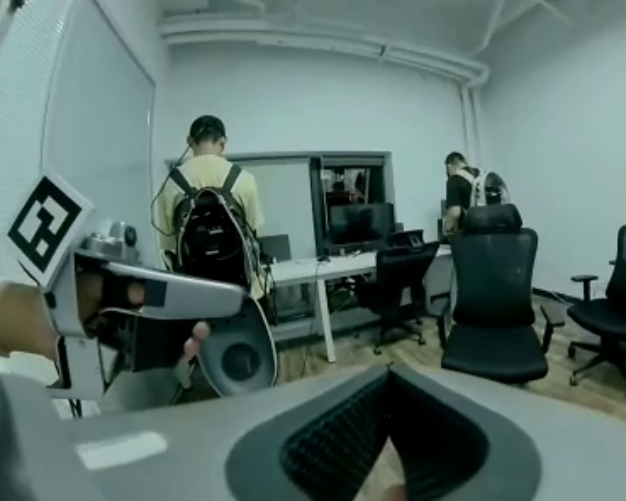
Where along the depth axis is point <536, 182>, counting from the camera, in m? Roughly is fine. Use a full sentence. From the lens, point <536, 182> is about 2.10 m away.
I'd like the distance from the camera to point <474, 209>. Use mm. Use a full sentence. Relative to the camera, point <474, 209> sits at a depth of 1363 mm.
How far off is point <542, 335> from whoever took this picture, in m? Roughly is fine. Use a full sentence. From the viewpoint of this photo, point <542, 335> is 1.56 m away.
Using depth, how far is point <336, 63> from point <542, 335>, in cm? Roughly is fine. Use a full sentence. distance from point <336, 63> to point <542, 335> is roughly 340 cm
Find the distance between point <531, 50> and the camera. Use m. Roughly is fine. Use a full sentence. The estimated depth of point <531, 50> from the camera is 1.76 m.
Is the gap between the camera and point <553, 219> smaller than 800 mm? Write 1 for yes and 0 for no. 0
